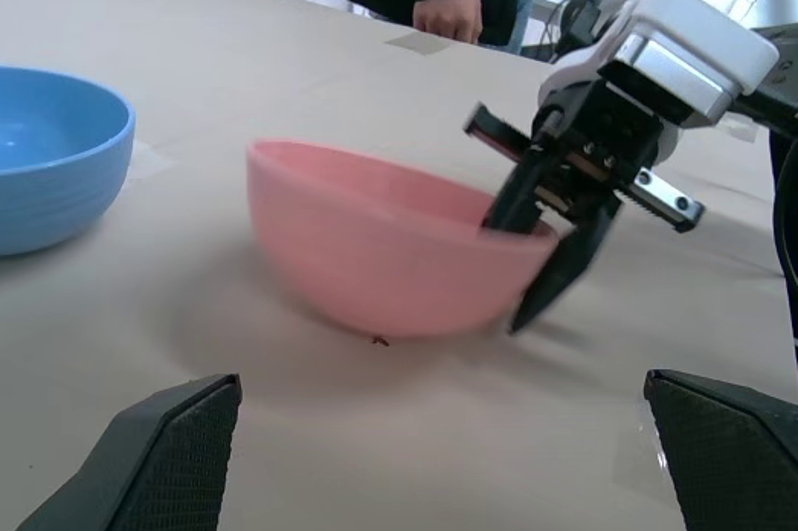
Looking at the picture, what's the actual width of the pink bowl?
around 0.113 metres
